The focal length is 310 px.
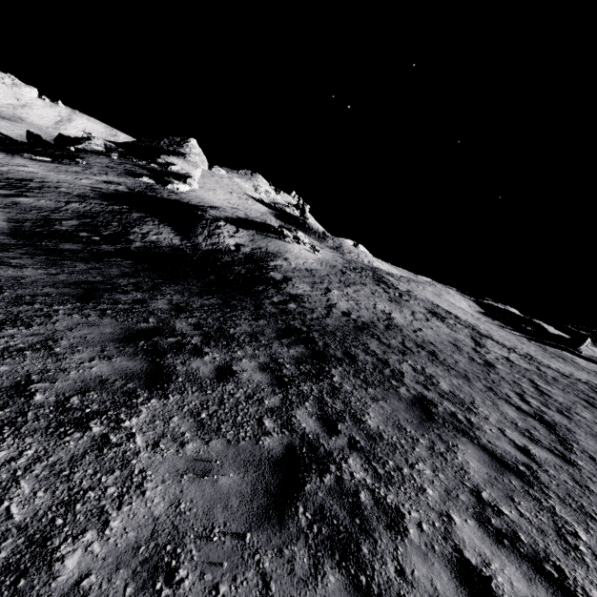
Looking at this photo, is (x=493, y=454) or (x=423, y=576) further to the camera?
(x=493, y=454)

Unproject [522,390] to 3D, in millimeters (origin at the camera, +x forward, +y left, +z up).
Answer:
(10536, -7758, -3186)

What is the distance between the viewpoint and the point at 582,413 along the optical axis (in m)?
10.1

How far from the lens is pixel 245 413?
4.35 m

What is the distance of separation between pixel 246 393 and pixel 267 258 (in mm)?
20604

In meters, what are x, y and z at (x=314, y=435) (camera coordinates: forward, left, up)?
(4.30, -0.22, -1.93)

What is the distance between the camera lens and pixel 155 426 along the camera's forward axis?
3567 millimetres

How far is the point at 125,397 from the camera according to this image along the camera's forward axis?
3944 mm

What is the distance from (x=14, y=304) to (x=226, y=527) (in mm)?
5914

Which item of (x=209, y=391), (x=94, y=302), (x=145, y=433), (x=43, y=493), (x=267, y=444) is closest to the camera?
(x=43, y=493)

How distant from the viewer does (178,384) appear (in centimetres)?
460

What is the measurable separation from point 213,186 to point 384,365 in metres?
60.1

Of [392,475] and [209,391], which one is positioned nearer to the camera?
[392,475]

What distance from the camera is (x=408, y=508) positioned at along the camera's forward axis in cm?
343

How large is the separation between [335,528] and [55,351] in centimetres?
448

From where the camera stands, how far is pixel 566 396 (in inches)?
471

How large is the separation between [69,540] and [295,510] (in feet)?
5.94

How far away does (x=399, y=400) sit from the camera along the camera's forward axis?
21.0ft

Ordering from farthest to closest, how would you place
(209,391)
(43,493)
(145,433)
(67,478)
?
(209,391)
(145,433)
(67,478)
(43,493)

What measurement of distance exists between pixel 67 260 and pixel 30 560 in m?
11.6

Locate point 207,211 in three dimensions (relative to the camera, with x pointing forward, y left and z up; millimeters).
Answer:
(32723, 9735, 9358)

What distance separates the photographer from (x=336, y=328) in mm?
11276

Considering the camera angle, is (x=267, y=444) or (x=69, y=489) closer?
(x=69, y=489)
